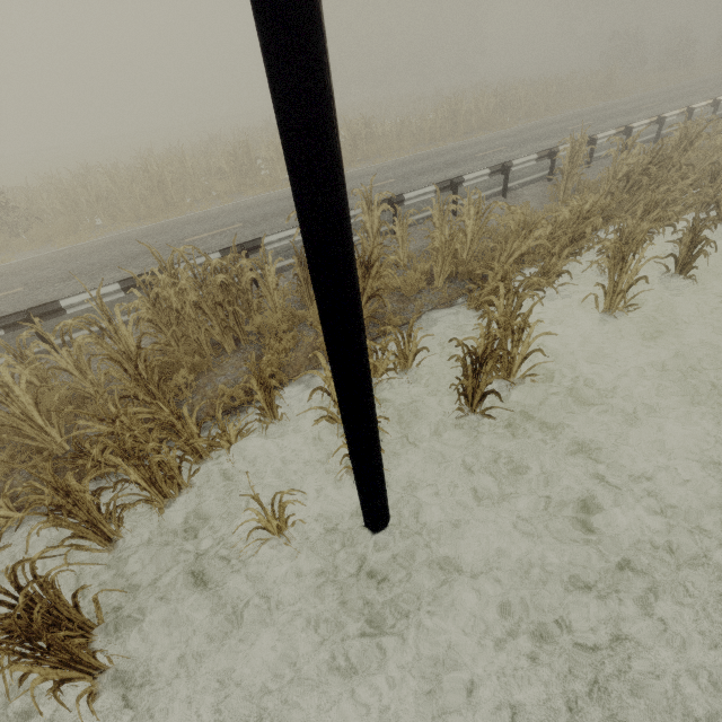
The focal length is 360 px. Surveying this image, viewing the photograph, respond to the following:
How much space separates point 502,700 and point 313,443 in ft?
11.1

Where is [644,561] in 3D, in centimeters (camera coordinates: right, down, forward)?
(291, 205, 370)

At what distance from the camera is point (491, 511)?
4.26 meters

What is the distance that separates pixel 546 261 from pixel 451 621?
19.4 ft

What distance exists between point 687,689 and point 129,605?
5.22 metres

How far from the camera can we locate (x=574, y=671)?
3.10 metres

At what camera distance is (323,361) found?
14.2 ft

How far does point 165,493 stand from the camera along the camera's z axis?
4340mm

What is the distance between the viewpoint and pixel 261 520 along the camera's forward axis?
3.63m

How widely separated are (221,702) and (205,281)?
195 inches

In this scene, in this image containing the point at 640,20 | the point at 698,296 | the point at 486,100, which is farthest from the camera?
the point at 640,20

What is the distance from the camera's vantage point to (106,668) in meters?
3.18

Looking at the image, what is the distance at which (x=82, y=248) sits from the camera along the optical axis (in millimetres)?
11539

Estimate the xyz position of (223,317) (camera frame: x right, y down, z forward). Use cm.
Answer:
(-226, -72, 595)

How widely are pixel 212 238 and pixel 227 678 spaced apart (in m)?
10.2

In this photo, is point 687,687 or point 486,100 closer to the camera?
point 687,687

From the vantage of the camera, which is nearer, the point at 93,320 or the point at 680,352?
the point at 93,320

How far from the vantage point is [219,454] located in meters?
5.23

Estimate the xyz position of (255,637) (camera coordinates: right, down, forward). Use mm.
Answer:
(-1027, 2697, 3516)

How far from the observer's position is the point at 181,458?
437 cm

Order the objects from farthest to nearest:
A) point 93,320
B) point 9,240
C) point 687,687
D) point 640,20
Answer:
point 640,20, point 9,240, point 93,320, point 687,687

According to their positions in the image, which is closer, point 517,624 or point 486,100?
point 517,624
